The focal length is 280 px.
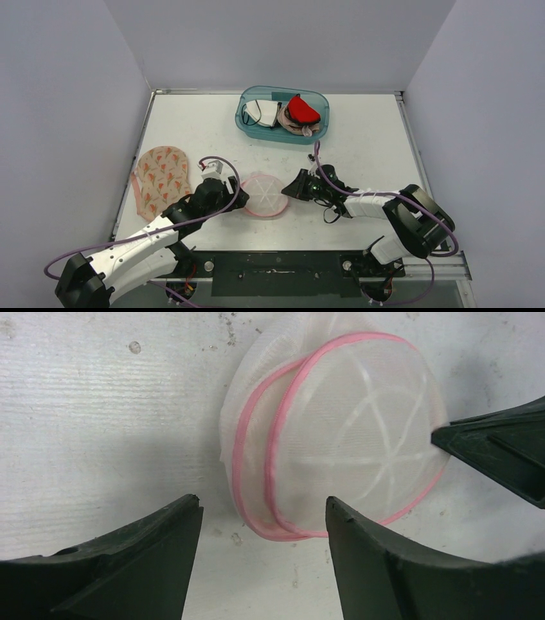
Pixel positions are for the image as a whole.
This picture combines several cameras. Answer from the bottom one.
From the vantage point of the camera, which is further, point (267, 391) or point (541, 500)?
point (541, 500)

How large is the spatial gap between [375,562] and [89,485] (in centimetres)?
16.4

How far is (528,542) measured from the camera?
416mm

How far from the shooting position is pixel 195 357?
0.591 ft

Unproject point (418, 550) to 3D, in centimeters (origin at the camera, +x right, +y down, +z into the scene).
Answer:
(4.2, 2.3, 7.8)

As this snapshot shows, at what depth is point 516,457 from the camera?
194 millimetres

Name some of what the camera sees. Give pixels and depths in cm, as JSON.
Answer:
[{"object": "bag", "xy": [335, 440], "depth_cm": 15.7}]

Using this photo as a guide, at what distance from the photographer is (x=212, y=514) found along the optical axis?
0.200 m

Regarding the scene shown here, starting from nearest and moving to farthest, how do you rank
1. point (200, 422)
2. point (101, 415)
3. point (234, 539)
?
1. point (101, 415)
2. point (200, 422)
3. point (234, 539)

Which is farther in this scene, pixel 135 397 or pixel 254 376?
pixel 135 397

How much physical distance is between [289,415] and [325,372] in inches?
1.23

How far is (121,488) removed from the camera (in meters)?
0.172

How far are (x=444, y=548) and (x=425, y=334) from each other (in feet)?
0.783

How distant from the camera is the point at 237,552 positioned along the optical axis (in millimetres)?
213

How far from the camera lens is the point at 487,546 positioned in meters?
0.367

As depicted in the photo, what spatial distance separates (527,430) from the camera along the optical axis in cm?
18.7

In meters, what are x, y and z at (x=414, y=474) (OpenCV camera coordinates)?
(0.103, 0.004, 0.199)

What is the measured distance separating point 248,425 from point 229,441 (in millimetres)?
14
